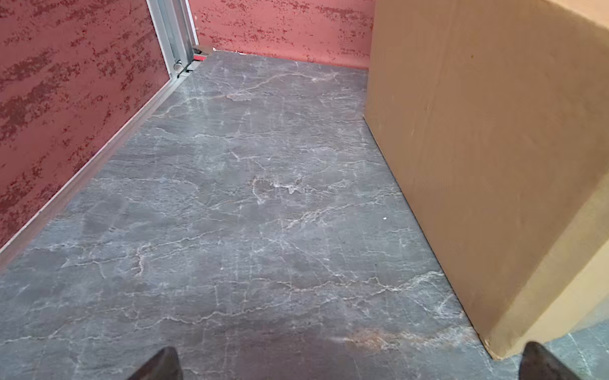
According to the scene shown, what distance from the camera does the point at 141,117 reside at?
416mm

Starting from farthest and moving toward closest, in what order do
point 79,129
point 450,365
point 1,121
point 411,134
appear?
point 79,129 → point 1,121 → point 411,134 → point 450,365

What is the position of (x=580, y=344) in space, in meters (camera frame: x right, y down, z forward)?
(0.163, 0.085, 0.185)

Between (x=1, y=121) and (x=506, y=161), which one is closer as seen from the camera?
(x=506, y=161)

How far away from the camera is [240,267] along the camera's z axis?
0.234 m

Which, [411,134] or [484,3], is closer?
[484,3]

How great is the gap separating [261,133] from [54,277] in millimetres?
176

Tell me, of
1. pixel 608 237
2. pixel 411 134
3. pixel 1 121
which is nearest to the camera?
pixel 608 237

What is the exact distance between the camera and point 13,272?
0.241m

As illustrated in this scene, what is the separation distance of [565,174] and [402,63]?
145 mm

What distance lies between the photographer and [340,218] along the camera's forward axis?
0.840ft

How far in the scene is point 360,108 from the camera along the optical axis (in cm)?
35.1

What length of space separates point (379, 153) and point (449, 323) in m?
0.150

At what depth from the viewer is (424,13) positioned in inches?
7.43

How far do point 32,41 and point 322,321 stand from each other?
12.42 inches

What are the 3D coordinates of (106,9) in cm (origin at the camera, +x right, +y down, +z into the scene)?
(-20.0, -17.5, 37.0)

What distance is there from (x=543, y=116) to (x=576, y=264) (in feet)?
0.182

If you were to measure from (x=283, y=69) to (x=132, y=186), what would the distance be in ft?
0.688

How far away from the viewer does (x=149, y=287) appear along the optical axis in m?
0.228

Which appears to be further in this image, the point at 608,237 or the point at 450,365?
the point at 450,365

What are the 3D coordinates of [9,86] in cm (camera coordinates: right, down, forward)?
(-22.8, -7.7, 29.7)

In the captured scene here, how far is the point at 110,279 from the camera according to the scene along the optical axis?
234 mm

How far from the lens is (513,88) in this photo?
129 millimetres
